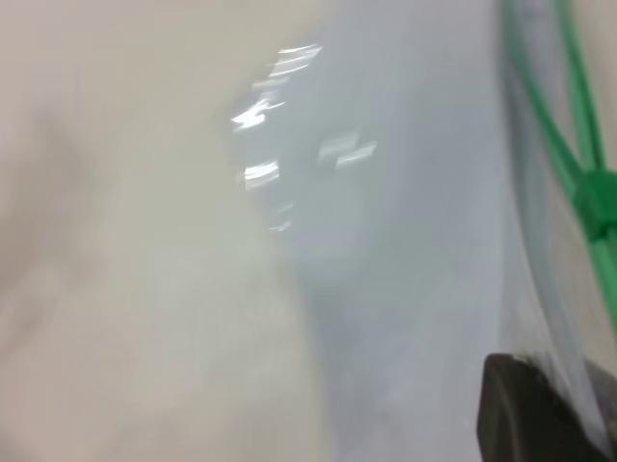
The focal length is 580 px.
### what depth is the spot at (317,156) at
Give it in cm.
Its depth is about 35.2 centimeters.

### Could you check which is nearer to the camera, the spot at (363,429) or the spot at (206,397)?
The spot at (363,429) is closest.

### In this picture, how far from the camera is the spot at (286,37)? Give it in cm.
The depth is 38.1 centimeters.

